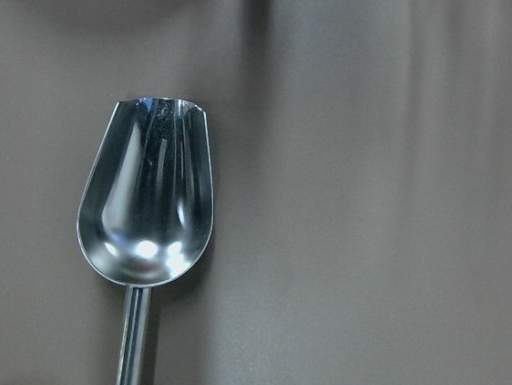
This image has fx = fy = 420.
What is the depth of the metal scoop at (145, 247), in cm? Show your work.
Real size: about 8.7 cm
Edges: (77, 223), (192, 264)
Size in the image = sqrt((192 - 77)^2 + (264 - 223)^2) = 122 px
Distance from the camera = focal length * real size / size in the image = 420 * 8.7 / 122 = 30.0 cm
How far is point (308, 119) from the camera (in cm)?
34.6
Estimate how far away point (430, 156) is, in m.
0.346
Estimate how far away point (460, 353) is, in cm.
34.4
